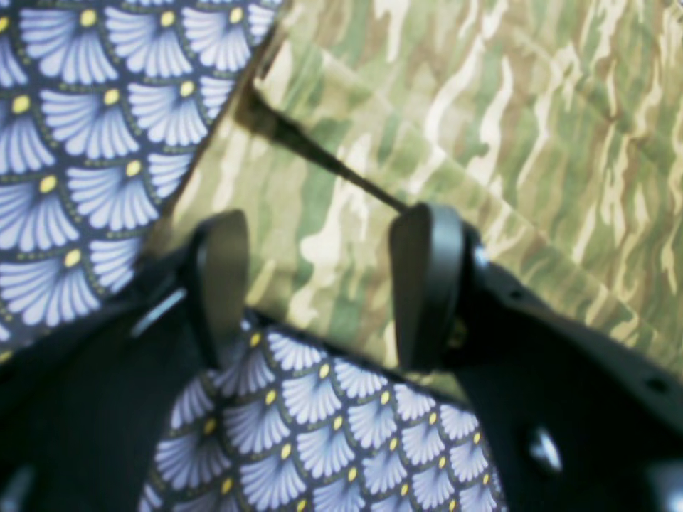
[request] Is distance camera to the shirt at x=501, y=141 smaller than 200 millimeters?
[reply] nope
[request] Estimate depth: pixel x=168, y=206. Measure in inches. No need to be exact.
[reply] 6
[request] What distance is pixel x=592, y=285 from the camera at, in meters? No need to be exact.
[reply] 0.27
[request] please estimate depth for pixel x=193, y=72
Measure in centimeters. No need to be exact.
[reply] 16
